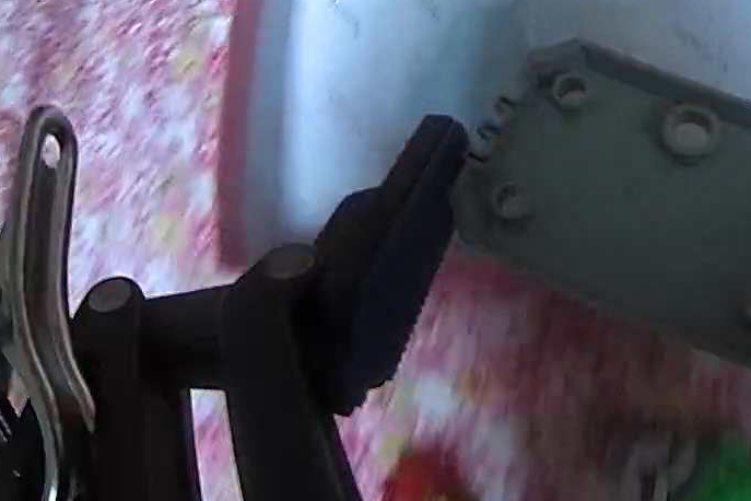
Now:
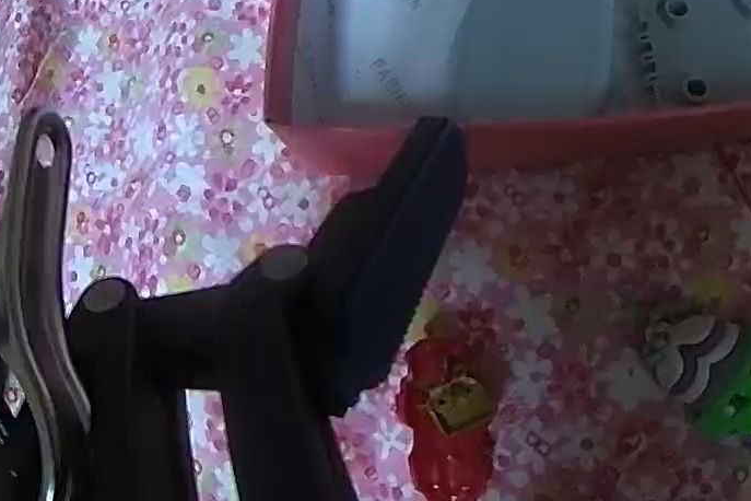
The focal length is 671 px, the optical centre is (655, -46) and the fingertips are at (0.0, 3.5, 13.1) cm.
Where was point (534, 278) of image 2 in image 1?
[496, 403]
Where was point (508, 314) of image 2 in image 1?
[476, 438]
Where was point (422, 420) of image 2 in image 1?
out of view
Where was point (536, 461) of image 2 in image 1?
out of view
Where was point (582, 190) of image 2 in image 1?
[535, 319]
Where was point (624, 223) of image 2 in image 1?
[580, 347]
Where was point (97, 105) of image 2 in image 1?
[79, 249]
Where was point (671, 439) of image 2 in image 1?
out of view
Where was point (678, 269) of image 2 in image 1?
[636, 387]
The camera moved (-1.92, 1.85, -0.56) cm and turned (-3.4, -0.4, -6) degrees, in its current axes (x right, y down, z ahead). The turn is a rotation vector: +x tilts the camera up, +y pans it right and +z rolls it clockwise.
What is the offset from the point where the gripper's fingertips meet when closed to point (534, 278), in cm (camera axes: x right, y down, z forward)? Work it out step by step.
Same point in image 1: (496, 403)
Lens distortion: too large to triangulate
Depth by eye ~ 14.2 cm
Right of the camera ~ -2.8 cm
Down from the camera ~ 7.6 cm
From the fingertips = (right, down, depth) - fingertips = (-2.8, 7.6, 14.2) - (0.0, 3.5, 13.1) = (-2.8, 4.1, 1.1) cm
Between the fingers? no
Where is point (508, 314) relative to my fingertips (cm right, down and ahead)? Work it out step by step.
Same point in image 1: (476, 438)
Lens distortion: too large to triangulate
Depth by eye ~ 13.7 cm
Right of the camera ~ -3.4 cm
Down from the camera ~ 8.4 cm
From the fingertips = (right, down, depth) - fingertips = (-3.4, 8.4, 13.7) - (0.0, 3.5, 13.1) = (-3.4, 4.9, 0.6) cm
Between the fingers? no
